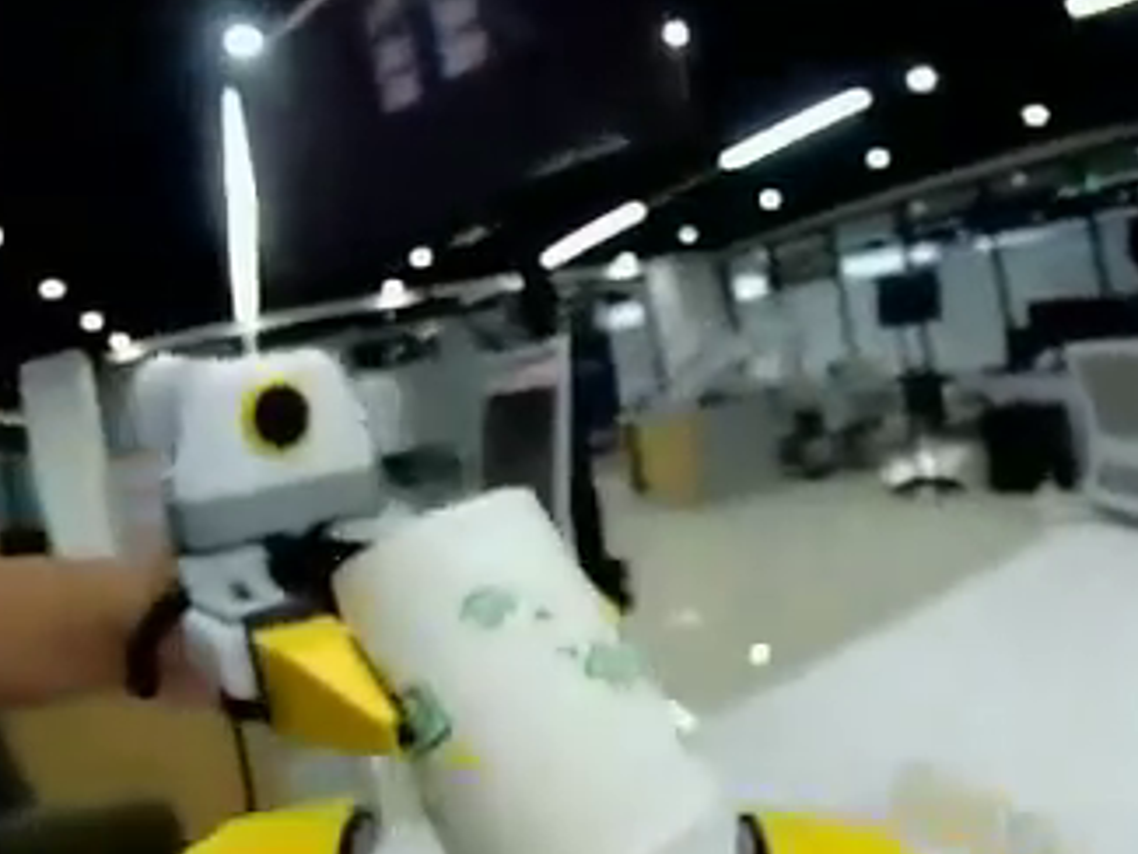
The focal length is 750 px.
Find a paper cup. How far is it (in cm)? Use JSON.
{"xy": [558, 775], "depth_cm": 13.6}
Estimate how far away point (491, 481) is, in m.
0.879
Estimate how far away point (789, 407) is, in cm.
554.3
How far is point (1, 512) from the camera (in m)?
4.894
